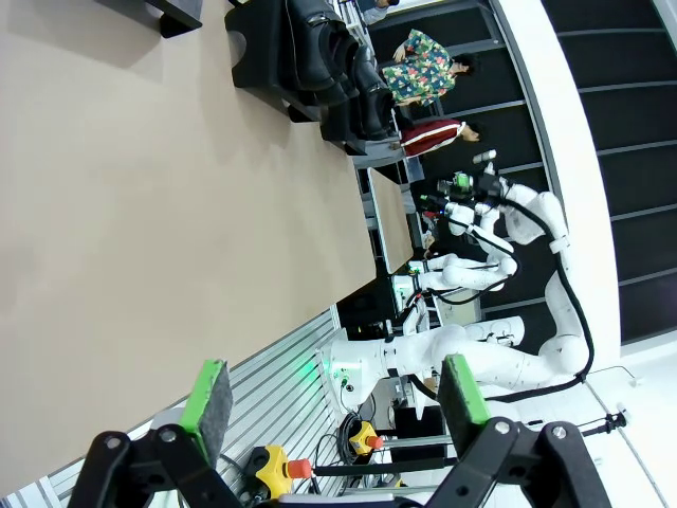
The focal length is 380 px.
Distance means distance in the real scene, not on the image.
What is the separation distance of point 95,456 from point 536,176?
203.57 inches

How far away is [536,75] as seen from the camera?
13.146 feet

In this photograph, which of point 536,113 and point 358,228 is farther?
point 536,113

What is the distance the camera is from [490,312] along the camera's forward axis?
4.77m

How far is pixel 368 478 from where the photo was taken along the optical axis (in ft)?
3.43

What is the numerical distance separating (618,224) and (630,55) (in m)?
2.27

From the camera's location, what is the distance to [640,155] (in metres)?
3.58

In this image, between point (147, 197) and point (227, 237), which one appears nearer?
point (147, 197)

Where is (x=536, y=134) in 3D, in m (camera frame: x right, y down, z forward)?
(2.540, -1.595, 4.277)

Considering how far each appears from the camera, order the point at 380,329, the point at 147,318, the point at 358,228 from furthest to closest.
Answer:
the point at 380,329, the point at 358,228, the point at 147,318

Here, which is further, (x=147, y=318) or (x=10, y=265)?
(x=147, y=318)

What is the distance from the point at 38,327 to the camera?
0.685ft

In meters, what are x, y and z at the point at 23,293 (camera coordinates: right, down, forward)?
(-0.218, 0.023, 0.201)

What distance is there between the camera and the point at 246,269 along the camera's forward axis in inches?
19.79

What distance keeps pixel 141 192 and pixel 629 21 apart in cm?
588.4

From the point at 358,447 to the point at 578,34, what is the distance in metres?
5.26

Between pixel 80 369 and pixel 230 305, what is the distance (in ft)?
0.73

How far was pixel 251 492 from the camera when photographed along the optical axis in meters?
0.57

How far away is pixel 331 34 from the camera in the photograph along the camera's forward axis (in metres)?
0.56

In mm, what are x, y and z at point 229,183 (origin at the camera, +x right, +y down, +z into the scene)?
(-146, -102, 494)

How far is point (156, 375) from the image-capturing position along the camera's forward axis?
12.28 inches

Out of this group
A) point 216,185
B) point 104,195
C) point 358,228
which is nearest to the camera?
point 104,195

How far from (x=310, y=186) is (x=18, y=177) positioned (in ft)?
2.01
